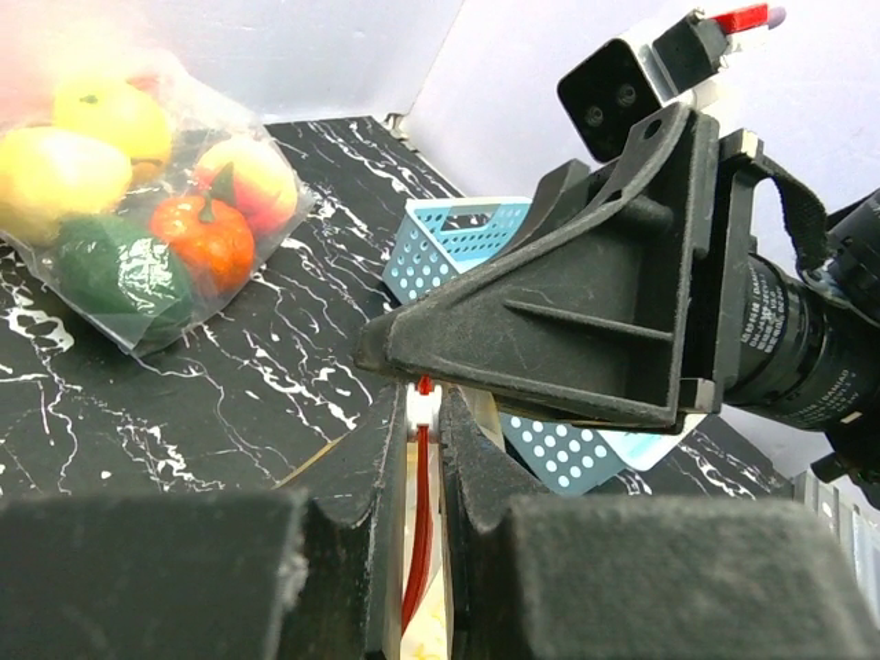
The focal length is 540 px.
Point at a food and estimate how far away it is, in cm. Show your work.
Location: (209, 234)
Endpoints: (176, 198), (246, 280)
Span in the image = sqrt((246 - 176)^2 + (280 - 198)^2) = 108 px
Real span: about 7.5 cm
Depth = focal length * real span / span in the image = 540 * 7.5 / 108 = 37.5 cm
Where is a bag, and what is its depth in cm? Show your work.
Location: (147, 191)
Endpoints: (43, 105), (245, 284)
Span in the image = sqrt((245 - 43)^2 + (284 - 105)^2) = 270 px
Real span: about 19.4 cm
Depth = focal length * real span / span in the image = 540 * 19.4 / 270 = 38.8 cm
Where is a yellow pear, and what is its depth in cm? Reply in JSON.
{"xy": [105, 109], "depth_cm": 38.7}
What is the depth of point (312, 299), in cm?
46.4
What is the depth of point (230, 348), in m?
0.388
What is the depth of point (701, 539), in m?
0.031
